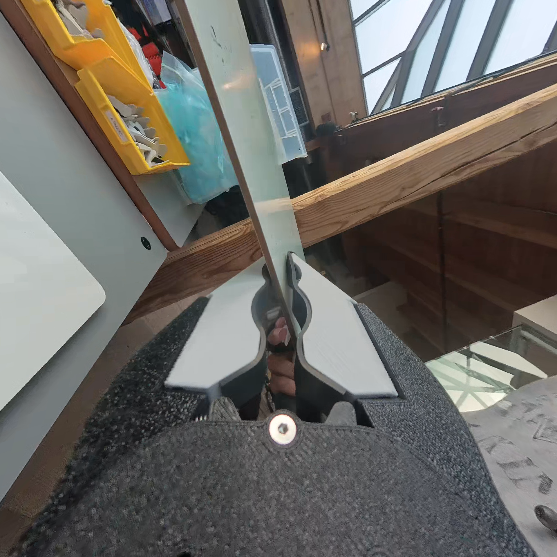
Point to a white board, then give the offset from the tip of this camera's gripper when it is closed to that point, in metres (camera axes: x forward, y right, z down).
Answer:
[39,286], offset (0.121, -0.280, 0.024)

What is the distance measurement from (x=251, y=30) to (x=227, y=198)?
3.88 meters

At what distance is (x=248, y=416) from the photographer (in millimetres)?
205

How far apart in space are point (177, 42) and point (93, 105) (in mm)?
5435

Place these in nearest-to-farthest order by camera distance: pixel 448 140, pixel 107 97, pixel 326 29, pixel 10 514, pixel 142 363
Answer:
1. pixel 142 363
2. pixel 107 97
3. pixel 10 514
4. pixel 448 140
5. pixel 326 29

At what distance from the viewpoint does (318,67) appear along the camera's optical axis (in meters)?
4.57

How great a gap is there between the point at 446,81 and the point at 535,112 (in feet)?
12.54

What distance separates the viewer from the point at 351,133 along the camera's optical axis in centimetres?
431.0

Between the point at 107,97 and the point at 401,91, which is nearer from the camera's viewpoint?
the point at 107,97

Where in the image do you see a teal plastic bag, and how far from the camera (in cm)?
(195,135), 77.4 cm

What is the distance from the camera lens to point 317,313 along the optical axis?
89mm

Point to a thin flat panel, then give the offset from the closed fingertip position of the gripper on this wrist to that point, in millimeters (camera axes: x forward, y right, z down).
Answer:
(241, 105), offset (-48, -17, -63)

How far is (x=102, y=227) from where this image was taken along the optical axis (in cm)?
43.8

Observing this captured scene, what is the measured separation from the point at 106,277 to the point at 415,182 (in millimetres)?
1084

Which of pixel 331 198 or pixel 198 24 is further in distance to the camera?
pixel 331 198

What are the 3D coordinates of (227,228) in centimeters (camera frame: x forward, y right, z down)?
(104.6, -22.8, -22.4)

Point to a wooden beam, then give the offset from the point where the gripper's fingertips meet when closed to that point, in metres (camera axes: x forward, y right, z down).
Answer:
(422, 168), offset (0.777, 0.572, -0.421)

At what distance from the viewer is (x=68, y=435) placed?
77.2cm

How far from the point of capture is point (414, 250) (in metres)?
4.06

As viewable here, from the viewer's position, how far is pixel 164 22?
294.2 centimetres

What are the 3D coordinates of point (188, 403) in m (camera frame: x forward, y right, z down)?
(0.060, -0.023, 0.032)
